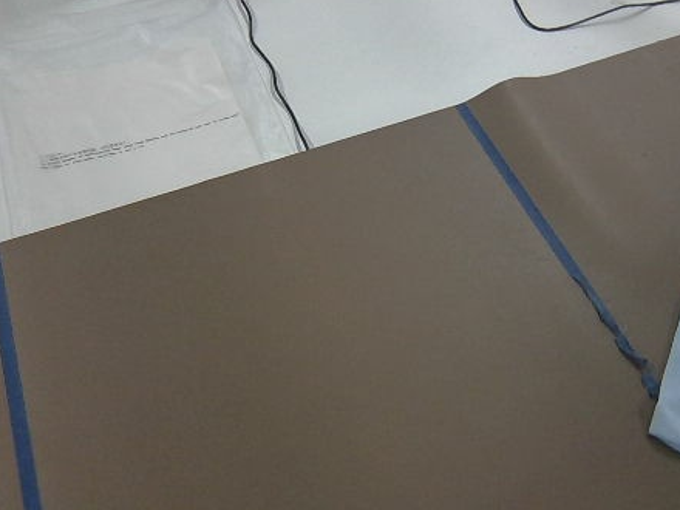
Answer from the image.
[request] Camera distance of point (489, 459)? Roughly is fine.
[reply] Roughly 46 centimeters from the viewpoint.
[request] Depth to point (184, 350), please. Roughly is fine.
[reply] The depth is 51 centimeters.
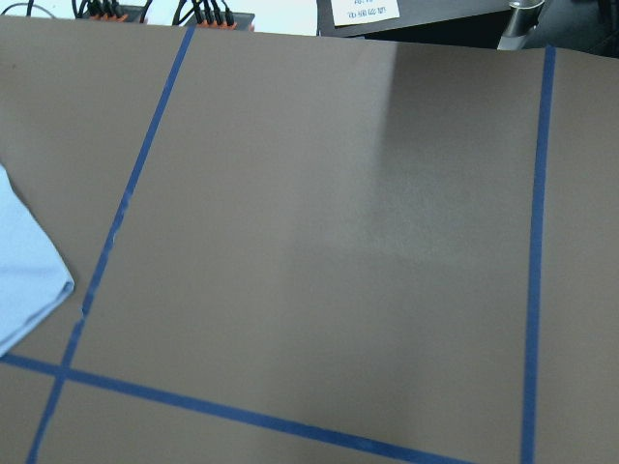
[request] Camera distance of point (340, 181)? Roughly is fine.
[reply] Roughly 44 centimeters from the viewpoint.
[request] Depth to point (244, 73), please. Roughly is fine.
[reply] The depth is 50 centimeters.
